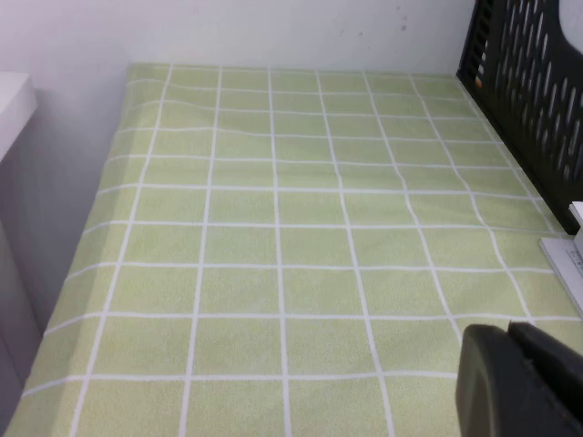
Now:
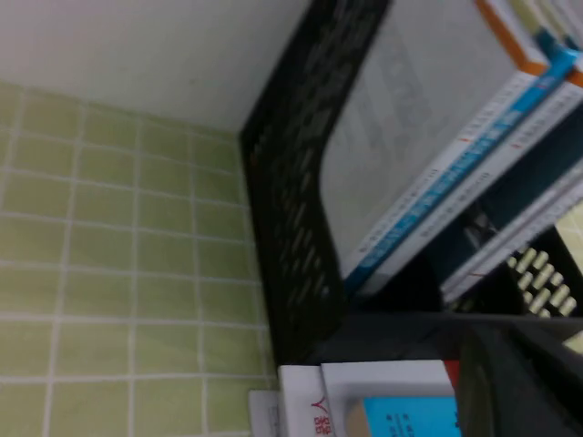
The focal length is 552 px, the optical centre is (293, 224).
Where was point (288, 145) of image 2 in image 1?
[517, 34]
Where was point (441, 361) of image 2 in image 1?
out of view
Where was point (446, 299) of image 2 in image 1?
out of view
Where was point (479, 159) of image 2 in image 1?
out of view
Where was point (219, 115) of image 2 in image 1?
[436, 57]
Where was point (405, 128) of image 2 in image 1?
out of view
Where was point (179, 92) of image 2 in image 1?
[397, 40]
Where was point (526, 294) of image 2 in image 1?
out of view
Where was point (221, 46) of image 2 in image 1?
out of view
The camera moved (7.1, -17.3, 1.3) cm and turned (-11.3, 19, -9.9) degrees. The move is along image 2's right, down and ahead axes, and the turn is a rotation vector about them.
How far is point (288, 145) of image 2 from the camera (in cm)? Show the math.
Match in image 1: (517, 34)
Lens distortion: small
With the camera's turn undone = (517, 34) rotated by (11.3, -19, 9.9) degrees = (371, -48)
Shift in y = -48 - 145 = -193 px
Pixels from centre = -48 - 224 = -272 px
Depth = (focal length × move down - pixels from centre × move ahead) / shift = (552 × (-17.3) - (-272) × 1.3) / (-193) = (-9549.6 - (-353.6)) / (-193) = -9196 / (-193) = 47.6 cm
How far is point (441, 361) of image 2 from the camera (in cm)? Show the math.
Match in image 1: out of view, so can't triangulate
Depth by eye ≈ 45.7 cm
